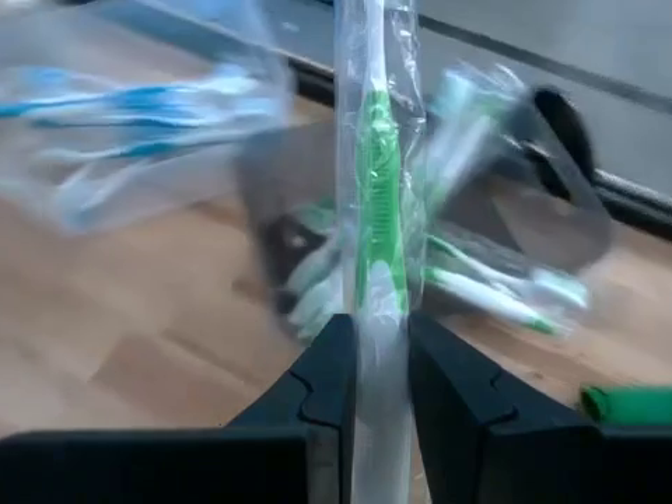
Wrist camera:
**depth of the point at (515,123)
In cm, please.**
28.9 centimeters.

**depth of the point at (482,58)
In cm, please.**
171.0 centimeters.

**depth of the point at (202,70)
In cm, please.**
40.6 centimeters.

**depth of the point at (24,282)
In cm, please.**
31.3 centimeters.

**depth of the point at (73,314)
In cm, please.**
30.3 centimeters.

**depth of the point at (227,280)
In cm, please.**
31.7 centimeters.

